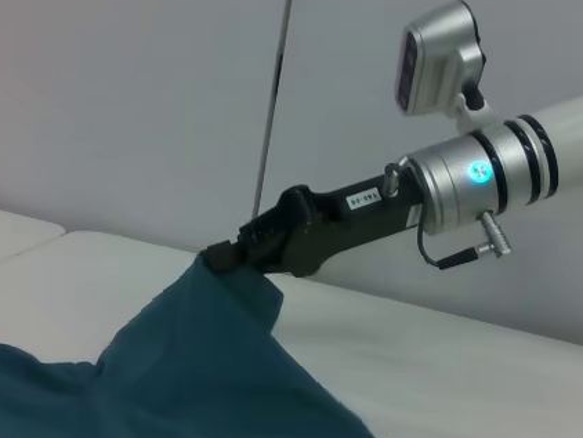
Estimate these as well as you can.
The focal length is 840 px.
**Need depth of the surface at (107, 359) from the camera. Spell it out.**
Five hundred thirty-one millimetres

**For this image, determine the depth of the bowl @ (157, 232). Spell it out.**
Not in frame

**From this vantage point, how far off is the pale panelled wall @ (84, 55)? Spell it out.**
Eight hundred thirteen millimetres

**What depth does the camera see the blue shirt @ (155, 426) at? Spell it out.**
Four hundred fifty-two millimetres

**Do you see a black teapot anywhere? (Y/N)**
N

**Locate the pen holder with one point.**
No pen holder in view

